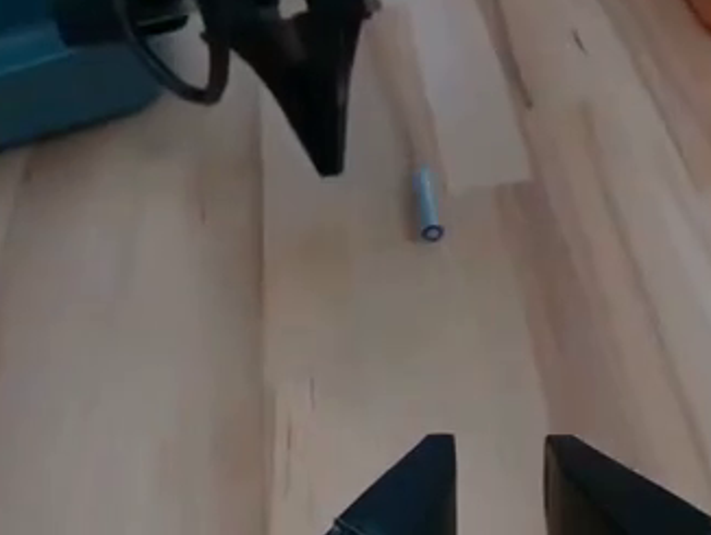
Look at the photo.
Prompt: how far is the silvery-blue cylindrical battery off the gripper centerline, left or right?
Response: left by 1.2 cm

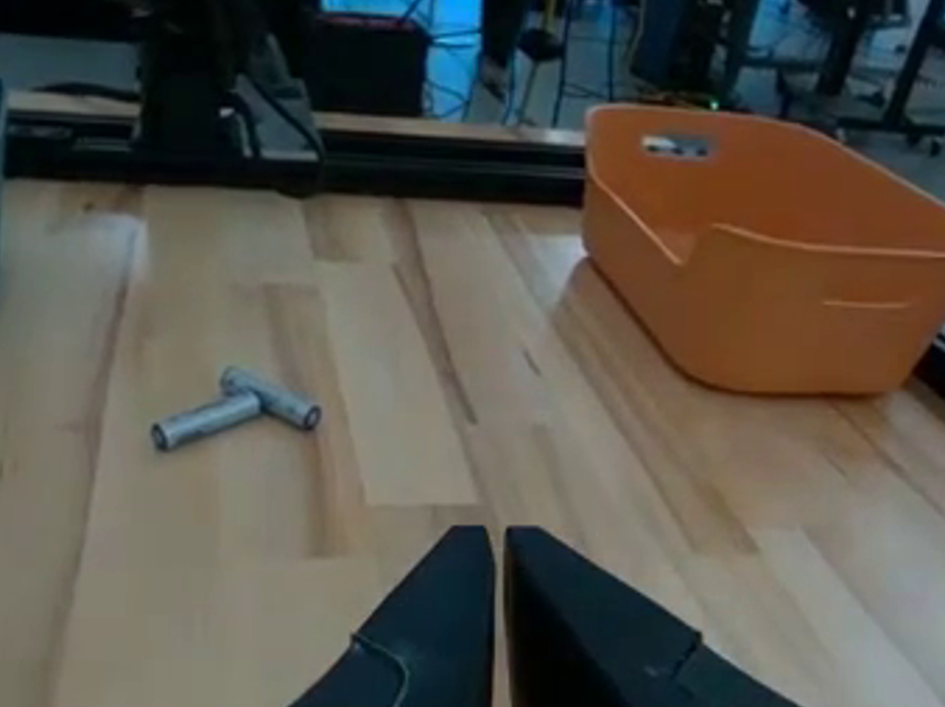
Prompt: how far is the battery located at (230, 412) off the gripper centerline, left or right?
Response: left by 7.5 cm

